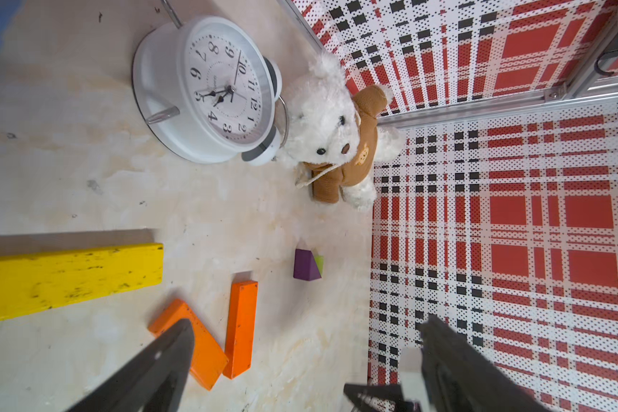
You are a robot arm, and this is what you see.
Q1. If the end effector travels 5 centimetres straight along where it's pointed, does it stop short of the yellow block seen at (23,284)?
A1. No.

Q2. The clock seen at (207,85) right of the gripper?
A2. No.

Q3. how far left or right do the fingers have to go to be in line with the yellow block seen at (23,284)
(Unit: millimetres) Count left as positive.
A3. 152

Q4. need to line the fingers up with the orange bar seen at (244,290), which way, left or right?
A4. left

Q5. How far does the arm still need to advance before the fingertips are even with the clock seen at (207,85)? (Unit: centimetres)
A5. 14.7

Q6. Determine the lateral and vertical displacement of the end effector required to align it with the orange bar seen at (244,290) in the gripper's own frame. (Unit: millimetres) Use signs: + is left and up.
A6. 68, -121

